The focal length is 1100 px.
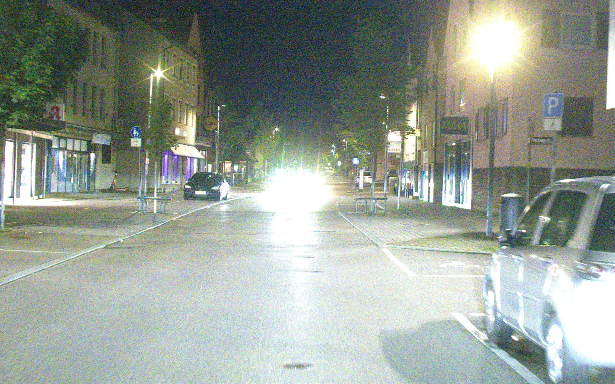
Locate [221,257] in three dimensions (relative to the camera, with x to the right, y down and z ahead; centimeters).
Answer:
(-158, 129, 2052)

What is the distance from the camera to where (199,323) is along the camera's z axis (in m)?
11.3

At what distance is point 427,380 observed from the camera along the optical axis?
836cm

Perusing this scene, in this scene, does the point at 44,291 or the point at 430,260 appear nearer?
the point at 44,291

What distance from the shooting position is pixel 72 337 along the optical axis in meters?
10.2

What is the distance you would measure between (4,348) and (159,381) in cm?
213

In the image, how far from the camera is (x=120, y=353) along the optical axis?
30.9 ft

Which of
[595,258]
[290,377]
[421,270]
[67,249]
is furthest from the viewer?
[67,249]

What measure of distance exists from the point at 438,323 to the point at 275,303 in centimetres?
247

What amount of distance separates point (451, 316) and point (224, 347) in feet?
10.9

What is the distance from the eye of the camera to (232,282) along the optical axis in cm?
1578

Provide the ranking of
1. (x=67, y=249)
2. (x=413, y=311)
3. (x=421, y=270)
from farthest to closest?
1. (x=67, y=249)
2. (x=421, y=270)
3. (x=413, y=311)

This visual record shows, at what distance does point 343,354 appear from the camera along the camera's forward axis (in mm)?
9451

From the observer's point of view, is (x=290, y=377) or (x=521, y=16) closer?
(x=290, y=377)

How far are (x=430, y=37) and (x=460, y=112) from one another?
19238 mm

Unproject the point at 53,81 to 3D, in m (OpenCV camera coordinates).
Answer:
(-5.58, -2.34, 24.23)

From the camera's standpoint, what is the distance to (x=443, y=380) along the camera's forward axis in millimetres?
8374

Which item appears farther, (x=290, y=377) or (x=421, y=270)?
(x=421, y=270)

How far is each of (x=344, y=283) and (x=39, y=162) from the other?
31828 millimetres

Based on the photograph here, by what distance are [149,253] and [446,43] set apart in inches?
1480

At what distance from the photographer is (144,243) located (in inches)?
970

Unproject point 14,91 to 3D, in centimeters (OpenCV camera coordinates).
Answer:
(-637, -211, 2401)

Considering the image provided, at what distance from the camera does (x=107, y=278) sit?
16077mm
